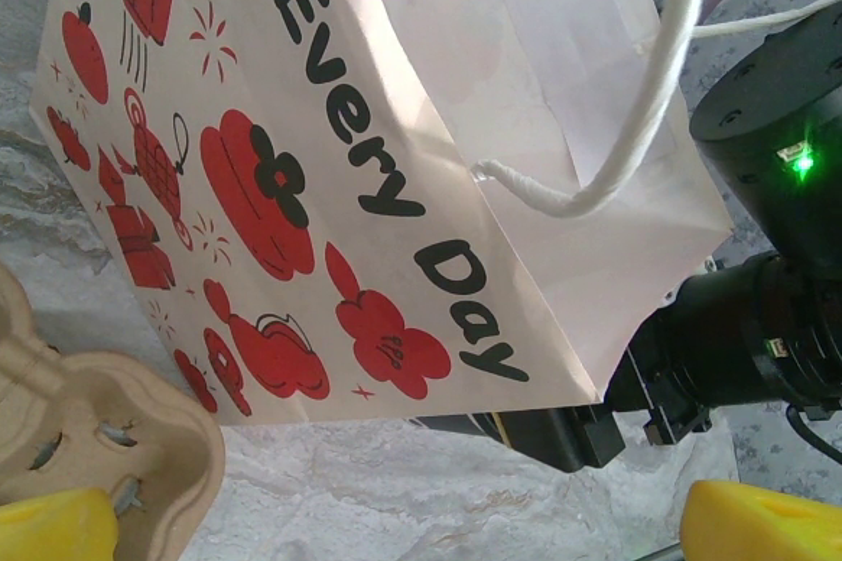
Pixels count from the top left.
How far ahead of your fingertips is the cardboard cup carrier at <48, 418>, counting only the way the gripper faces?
The cardboard cup carrier at <48, 418>: 141 mm.
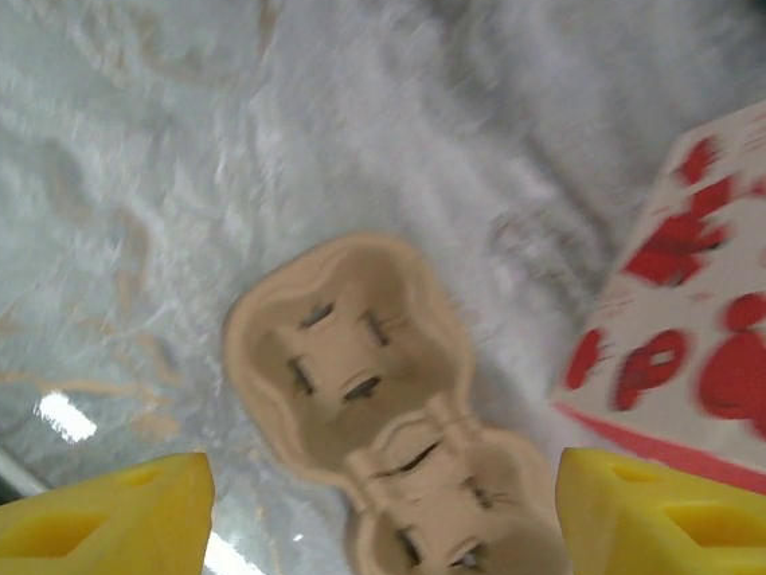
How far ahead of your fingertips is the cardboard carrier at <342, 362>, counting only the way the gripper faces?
The cardboard carrier at <342, 362>: 167 mm.
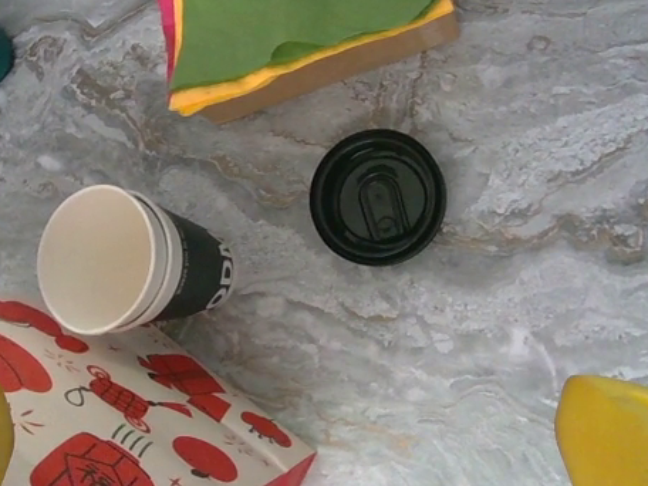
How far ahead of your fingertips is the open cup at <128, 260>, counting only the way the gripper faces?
The open cup at <128, 260>: 211 mm.
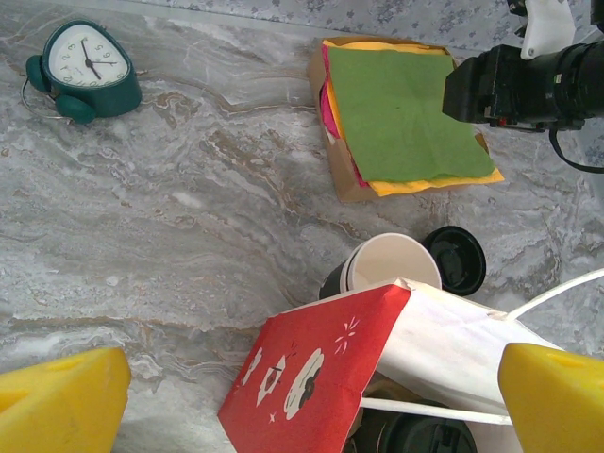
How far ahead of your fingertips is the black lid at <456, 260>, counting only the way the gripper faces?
The black lid at <456, 260>: 352 mm.
